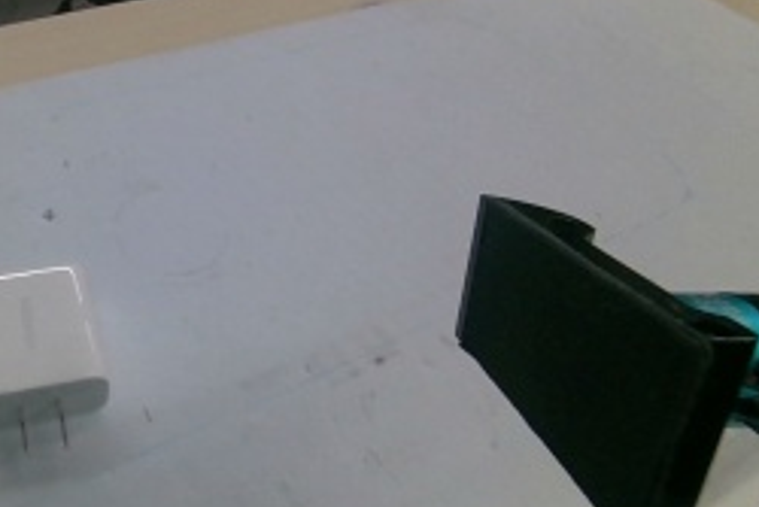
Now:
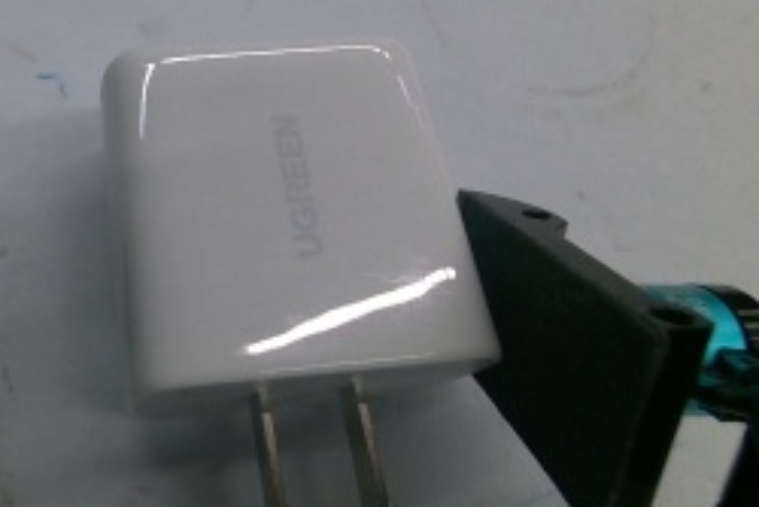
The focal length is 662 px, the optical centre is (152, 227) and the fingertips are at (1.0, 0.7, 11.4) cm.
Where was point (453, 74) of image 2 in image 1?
[129, 270]
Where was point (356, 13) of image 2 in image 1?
[85, 246]
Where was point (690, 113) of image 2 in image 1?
[240, 277]
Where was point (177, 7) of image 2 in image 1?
out of view
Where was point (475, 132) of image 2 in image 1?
[137, 295]
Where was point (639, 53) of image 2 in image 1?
[219, 251]
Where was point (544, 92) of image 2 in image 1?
[171, 274]
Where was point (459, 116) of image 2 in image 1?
[131, 289]
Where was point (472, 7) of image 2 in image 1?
[140, 238]
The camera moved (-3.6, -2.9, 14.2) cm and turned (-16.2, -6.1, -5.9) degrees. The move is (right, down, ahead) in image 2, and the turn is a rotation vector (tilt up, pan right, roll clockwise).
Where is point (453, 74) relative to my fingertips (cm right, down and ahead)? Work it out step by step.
Same point in image 1: (129, 270)
Lens distortion: small
With the camera's turn undone = (129, 270) rotated by (16.2, 6.1, 5.9) degrees = (206, 82)
Disparity in x = 206 - 453 = -247 px
Pixels from centre = 206 - 152 = 54 px
Depth = (focal length * move right - pixels from centre * move ahead) / disparity = (662 * (-3.6) - 54 * 14.2) / (-247) = (-2383.2 - 766.8) / (-247) = -3150 / (-247) = 12.8 cm
Right of the camera = (x - centre x) * depth / focal length = (453 - 152) * 12.8 / 662 = 5.8 cm
Down from the camera = (y - centre y) * depth / focal length = (74 - 227) * 12.8 / 662 = -3.0 cm
From the fingertips = (right, down, depth) - fingertips = (5.8, -3.0, 12.8) - (1.0, 0.7, 11.4) = (4.8, -3.7, 1.4) cm
Is that point where the fingertips would close? no
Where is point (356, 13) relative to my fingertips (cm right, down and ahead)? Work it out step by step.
Same point in image 1: (85, 246)
Lens distortion: small
With the camera's turn undone = (85, 246) rotated by (16.2, 6.1, 5.9) degrees = (163, 52)
Disparity in x = 163 - 356 = -193 px
Pixels from centre = 163 - 152 = 11 px
Depth = (focal length * move right - pixels from centre * move ahead) / disparity = (662 * (-3.6) - 11 * 14.2) / (-193) = (-2383.2 - 156.2) / (-193) = -2539.4 / (-193) = 13.2 cm
Right of the camera = (x - centre x) * depth / focal length = (356 - 152) * 13.2 / 662 = 4.1 cm
Down from the camera = (y - centre y) * depth / focal length = (13 - 227) * 13.2 / 662 = -4.3 cm
From the fingertips = (right, down, depth) - fingertips = (4.1, -4.3, 13.2) - (1.0, 0.7, 11.4) = (3.1, -5.0, 1.8) cm
Is that point where the fingertips would close? no
